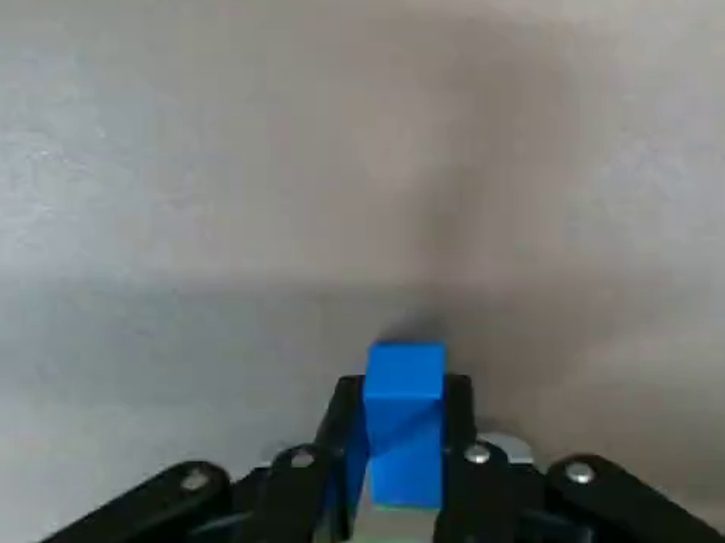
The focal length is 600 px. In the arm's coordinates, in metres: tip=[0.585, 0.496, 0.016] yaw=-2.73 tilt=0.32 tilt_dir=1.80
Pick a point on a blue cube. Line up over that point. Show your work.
Blue cube: at (403, 418)
Where the gripper would land: (408, 401)
Error right in the image ≈ 0.001 m
Error up in the image ≈ 0.009 m, after correcting for the viewing angle (in raw pixels, the point is below the landing spot)
Image right, in the arm's axes = (cos(yaw), sin(yaw)) = (cos(-2.73), sin(-2.73)) = (-0.916, -0.400)
Image up, in the arm's axes = (-sin(yaw), cos(yaw)) = (0.400, -0.916)
Move = error right × image right + error up × image up = 0.001 × (-0.916, -0.400) + 0.009 × (0.400, -0.916) = (0.003, -0.009) m
New position = tip + move = (0.585, 0.496) + (0.003, -0.009) = (0.588, 0.487) m
Distance to move = √(0.003² + (-0.009)²) = 0.009 m
Lined up to begin with (within 0.02 m)? 0.009 < 0.02, so yes
